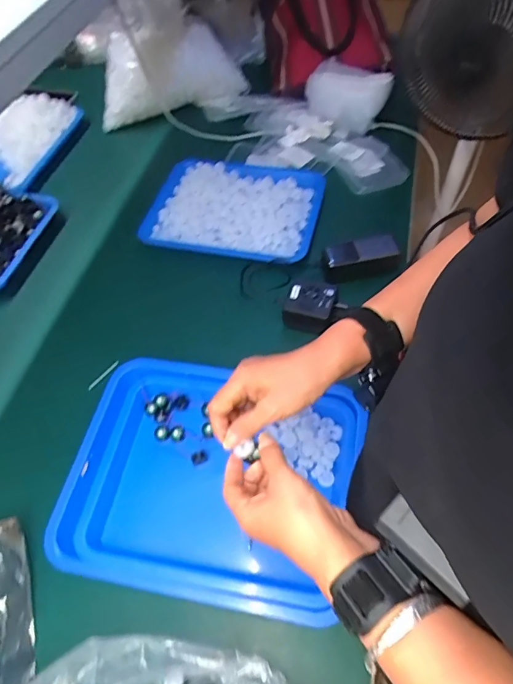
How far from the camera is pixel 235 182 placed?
0.927m

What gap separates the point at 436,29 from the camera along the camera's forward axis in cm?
80.0

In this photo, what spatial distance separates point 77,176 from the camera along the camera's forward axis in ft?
3.172

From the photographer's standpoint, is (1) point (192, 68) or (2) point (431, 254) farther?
(1) point (192, 68)

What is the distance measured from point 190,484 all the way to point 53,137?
0.738 m

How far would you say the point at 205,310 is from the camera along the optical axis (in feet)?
2.582

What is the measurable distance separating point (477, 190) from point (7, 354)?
3.707 feet

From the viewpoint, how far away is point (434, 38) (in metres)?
0.809

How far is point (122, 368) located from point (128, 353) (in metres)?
0.088

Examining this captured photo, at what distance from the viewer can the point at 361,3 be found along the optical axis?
3.558 ft

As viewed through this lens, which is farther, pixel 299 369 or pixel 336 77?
pixel 336 77

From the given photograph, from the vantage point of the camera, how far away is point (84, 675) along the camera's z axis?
451mm

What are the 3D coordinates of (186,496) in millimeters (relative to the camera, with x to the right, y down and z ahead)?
(-96, 211, 614)

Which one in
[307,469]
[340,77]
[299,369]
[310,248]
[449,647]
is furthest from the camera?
[340,77]

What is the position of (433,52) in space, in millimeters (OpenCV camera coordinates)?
(325, -530, 819)

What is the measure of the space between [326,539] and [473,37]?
893 millimetres

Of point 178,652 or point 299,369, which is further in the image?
point 178,652

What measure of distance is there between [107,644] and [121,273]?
0.567m

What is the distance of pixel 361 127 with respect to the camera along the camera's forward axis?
1014 millimetres

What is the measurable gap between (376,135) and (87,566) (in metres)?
1.014

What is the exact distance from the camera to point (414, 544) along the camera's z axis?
0.289m

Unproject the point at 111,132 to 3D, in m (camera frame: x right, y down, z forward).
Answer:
(-0.324, -0.467, 0.997)

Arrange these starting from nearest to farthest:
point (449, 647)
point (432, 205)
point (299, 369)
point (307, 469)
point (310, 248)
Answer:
point (449, 647), point (299, 369), point (307, 469), point (310, 248), point (432, 205)
